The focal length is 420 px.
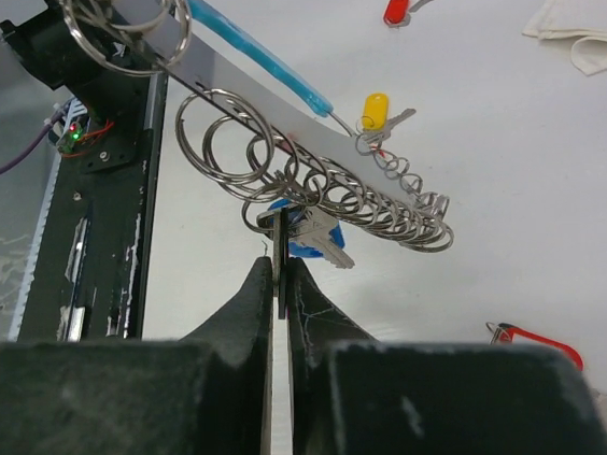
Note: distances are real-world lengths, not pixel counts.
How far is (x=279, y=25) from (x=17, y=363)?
1.789ft

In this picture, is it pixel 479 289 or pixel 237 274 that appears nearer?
pixel 479 289

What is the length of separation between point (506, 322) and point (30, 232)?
461 mm

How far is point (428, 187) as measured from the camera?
0.359m

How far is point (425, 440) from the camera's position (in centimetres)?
3.1

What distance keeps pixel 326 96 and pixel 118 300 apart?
0.938 ft

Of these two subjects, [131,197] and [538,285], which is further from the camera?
[131,197]

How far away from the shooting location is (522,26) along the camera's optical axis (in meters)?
0.418

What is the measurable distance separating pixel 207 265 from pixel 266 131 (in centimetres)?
29.5

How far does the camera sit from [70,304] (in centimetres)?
38.1

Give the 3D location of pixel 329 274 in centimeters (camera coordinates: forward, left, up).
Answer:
(34.3, -2.1, -3.8)

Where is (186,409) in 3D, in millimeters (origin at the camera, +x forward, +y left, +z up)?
(32, 9, -14)

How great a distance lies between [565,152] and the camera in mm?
346

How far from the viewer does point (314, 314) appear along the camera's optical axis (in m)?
0.093

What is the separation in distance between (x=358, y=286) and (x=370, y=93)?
0.673 feet

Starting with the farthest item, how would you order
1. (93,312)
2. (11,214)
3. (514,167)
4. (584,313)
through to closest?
(11,214) > (93,312) > (514,167) > (584,313)

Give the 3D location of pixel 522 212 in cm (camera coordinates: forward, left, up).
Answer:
(33.1, -17.0, 1.2)

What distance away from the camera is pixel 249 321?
0.291 feet

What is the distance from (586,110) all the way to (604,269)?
145 mm

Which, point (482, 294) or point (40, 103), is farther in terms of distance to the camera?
point (40, 103)

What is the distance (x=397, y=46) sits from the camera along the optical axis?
1.462ft

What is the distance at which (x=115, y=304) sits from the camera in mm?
374

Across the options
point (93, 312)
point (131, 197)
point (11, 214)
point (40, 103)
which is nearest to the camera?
point (93, 312)
